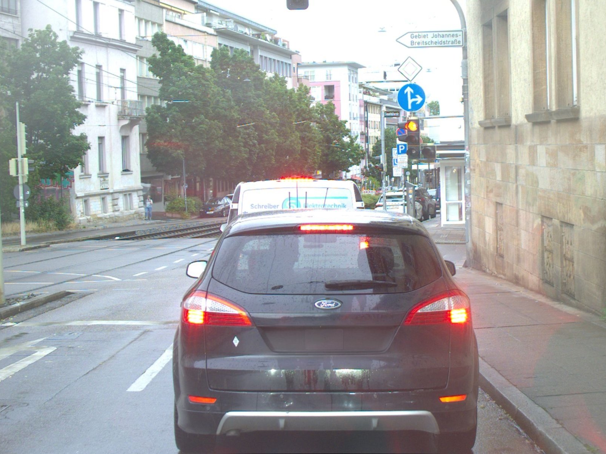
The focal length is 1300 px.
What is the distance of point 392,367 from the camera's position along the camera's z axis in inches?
274

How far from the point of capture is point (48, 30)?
244ft

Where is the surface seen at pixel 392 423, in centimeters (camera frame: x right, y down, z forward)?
(48, 105, 697)

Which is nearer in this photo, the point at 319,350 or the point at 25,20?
the point at 319,350

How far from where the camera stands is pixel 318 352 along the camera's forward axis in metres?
6.96

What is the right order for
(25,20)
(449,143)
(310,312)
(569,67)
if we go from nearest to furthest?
1. (310,312)
2. (569,67)
3. (449,143)
4. (25,20)

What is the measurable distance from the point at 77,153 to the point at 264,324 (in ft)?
203

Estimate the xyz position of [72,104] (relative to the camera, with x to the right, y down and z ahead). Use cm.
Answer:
(-1156, -613, 6531)

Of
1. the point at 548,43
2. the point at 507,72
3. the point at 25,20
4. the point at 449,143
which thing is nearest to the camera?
the point at 548,43

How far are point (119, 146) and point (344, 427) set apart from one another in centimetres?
7404

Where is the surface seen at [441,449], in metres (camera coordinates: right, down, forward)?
(0.84, 1.34, 7.84)

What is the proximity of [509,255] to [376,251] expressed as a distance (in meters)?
16.2

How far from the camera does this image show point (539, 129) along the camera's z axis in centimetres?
1918

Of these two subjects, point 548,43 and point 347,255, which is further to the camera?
point 548,43

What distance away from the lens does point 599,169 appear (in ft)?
50.0

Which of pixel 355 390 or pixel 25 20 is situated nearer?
pixel 355 390

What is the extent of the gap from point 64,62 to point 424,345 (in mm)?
69294

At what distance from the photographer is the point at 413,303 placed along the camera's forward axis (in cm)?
702

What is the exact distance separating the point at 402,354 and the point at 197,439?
1.20 meters

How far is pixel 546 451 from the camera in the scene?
7144 millimetres

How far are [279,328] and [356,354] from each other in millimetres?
433

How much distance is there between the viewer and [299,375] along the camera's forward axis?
693 centimetres

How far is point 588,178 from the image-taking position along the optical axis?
15.8m
